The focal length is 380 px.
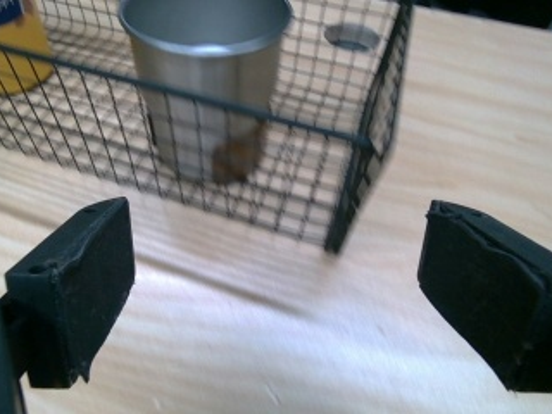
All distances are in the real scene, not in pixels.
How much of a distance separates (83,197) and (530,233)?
24.8 cm

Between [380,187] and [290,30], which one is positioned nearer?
[380,187]

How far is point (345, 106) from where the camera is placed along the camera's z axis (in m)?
0.27

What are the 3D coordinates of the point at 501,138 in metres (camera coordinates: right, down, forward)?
(0.152, -0.046, 0.265)

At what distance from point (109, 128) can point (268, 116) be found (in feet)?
0.47

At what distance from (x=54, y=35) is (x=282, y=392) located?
12.72 inches

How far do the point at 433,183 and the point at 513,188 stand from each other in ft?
0.16

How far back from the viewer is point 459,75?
0.31 meters

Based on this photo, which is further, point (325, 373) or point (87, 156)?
point (87, 156)

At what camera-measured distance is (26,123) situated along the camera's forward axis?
232 millimetres

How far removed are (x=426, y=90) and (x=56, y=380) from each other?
11.79 inches

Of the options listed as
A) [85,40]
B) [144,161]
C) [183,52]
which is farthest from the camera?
[85,40]

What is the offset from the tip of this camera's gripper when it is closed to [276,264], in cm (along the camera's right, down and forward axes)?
(0.0, 2.2, 7.6)

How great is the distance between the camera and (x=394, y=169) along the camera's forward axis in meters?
0.24

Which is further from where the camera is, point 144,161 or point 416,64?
point 416,64

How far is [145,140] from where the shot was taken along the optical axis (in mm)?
230

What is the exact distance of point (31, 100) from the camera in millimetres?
245

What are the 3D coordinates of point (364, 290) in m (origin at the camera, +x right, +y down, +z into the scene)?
(0.042, 0.040, 0.185)

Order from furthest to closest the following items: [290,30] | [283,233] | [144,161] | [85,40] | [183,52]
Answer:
1. [290,30]
2. [85,40]
3. [144,161]
4. [283,233]
5. [183,52]

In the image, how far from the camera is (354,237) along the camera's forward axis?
0.666ft

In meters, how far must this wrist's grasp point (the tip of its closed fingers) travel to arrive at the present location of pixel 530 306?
0.06

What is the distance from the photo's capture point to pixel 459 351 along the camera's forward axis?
0.565ft

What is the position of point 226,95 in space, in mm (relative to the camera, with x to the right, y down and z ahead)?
(-22, -49, 163)

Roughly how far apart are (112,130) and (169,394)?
0.537 ft

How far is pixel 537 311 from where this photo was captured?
0.213ft

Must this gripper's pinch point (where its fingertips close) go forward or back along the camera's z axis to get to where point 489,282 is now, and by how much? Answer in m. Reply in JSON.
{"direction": "back", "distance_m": 0.038}

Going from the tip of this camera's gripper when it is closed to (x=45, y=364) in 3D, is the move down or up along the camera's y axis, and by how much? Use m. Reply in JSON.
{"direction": "down", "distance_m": 0.021}
